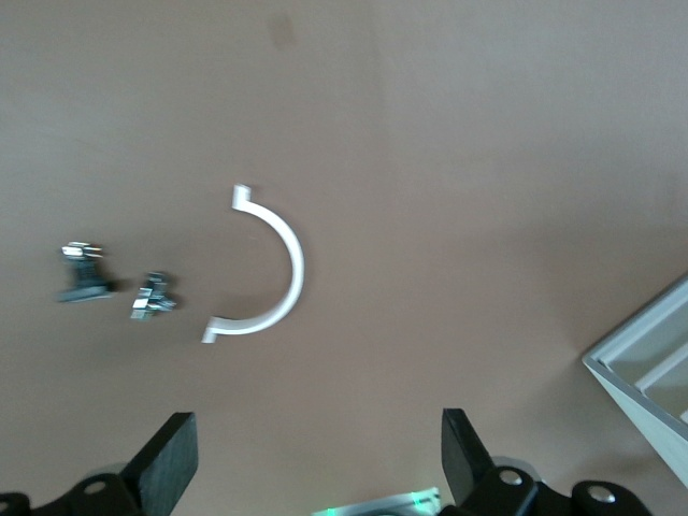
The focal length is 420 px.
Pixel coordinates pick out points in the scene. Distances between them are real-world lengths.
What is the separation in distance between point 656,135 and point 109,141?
0.647m

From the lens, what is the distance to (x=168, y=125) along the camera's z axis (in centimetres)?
46.0

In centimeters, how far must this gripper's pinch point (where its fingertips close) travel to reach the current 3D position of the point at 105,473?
7.8

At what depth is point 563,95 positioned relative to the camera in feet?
1.592

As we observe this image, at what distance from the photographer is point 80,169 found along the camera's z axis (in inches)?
18.34

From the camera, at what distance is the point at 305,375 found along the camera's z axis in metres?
0.561

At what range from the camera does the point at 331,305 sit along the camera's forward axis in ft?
1.759

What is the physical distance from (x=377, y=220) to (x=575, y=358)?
13.86 inches

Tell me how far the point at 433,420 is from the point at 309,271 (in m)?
0.288

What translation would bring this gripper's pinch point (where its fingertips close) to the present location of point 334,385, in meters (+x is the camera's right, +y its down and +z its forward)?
(-0.007, 0.105, 0.405)

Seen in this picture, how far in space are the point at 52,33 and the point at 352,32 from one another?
1.019ft

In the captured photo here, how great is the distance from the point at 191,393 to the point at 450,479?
1.627 feet

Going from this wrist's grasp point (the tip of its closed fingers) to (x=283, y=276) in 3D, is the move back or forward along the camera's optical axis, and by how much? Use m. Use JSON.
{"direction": "forward", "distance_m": 0.356}

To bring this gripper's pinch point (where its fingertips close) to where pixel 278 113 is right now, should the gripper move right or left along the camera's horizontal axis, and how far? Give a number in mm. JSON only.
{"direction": "left", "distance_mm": 66}

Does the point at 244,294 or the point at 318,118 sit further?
the point at 244,294

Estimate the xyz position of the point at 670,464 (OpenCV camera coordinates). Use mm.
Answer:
(476, 298, 611)

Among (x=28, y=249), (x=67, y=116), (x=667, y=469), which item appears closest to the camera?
(x=67, y=116)

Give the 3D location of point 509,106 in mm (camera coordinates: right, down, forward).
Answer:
(189, -182, 484)

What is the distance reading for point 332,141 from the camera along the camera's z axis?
1.572ft

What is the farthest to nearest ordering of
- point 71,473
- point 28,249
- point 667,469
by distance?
point 667,469 → point 71,473 → point 28,249

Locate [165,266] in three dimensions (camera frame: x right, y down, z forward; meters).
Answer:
(-0.221, 0.004, 0.504)

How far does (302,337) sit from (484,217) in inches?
10.91

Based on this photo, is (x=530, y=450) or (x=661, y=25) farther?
(x=530, y=450)

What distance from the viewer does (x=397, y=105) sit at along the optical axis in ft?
1.555

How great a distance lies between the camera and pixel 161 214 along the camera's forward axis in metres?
0.487

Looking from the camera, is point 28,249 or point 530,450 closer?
point 28,249

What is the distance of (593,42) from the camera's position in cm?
47.1
